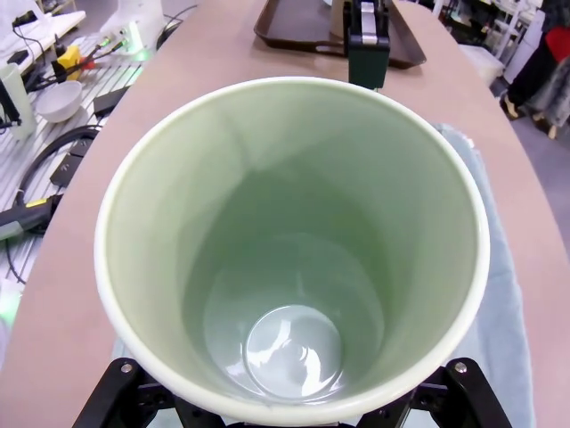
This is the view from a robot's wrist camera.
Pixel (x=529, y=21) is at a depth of 76.4 inches.
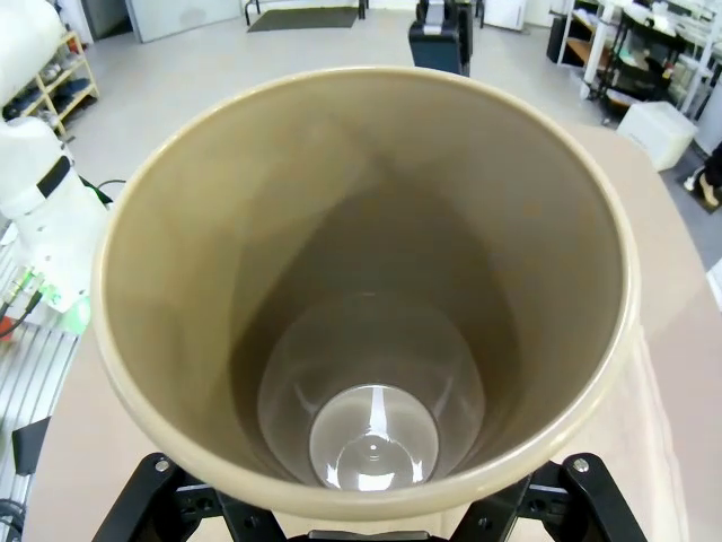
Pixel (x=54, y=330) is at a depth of 18.2 inches.
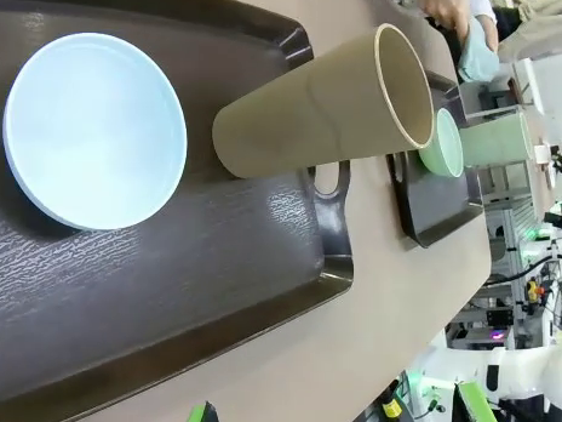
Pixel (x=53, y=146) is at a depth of 9.2 inches.
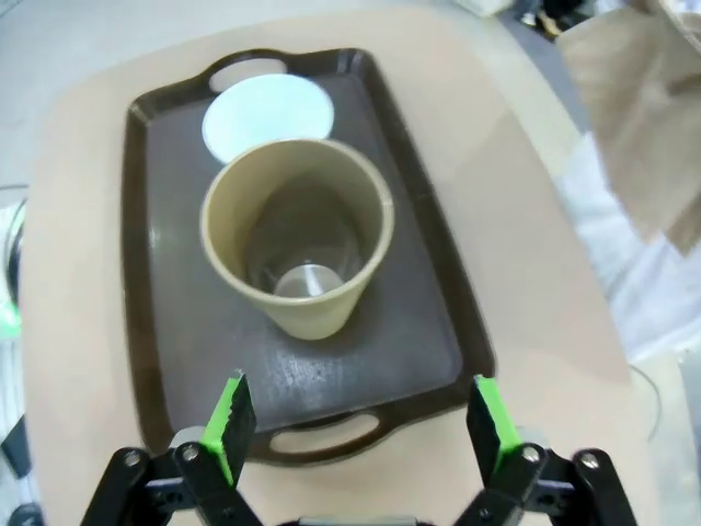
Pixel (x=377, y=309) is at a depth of 12.8 inches.
